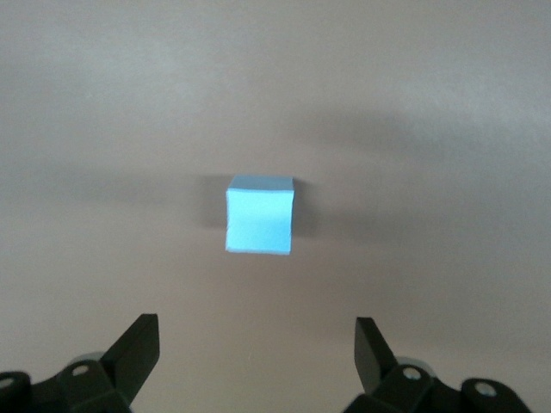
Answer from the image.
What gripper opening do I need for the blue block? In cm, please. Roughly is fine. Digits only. 6
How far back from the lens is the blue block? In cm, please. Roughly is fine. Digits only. 30
